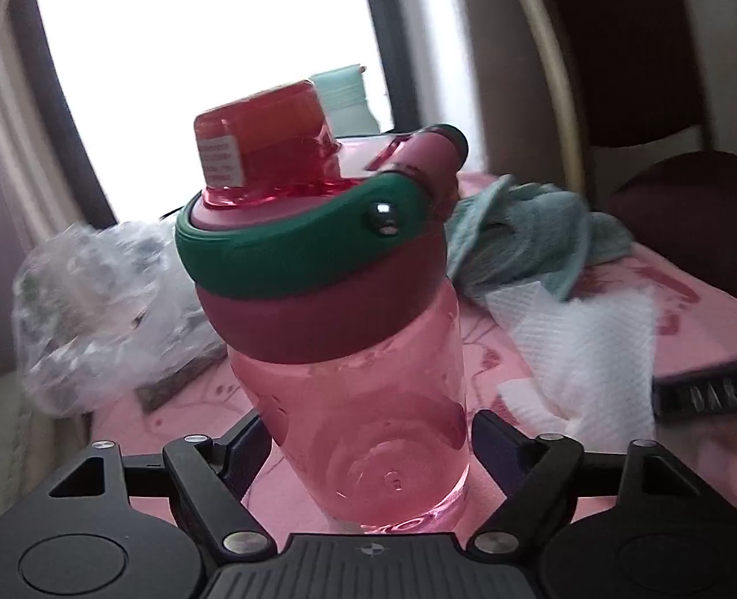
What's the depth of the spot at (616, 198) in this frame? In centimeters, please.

42 cm

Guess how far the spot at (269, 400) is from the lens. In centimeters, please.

10 cm

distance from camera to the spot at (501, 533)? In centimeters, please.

6 cm

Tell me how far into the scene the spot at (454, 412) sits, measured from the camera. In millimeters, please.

118 mm

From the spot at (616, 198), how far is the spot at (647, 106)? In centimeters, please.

20 cm

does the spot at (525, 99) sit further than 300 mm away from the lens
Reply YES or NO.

YES

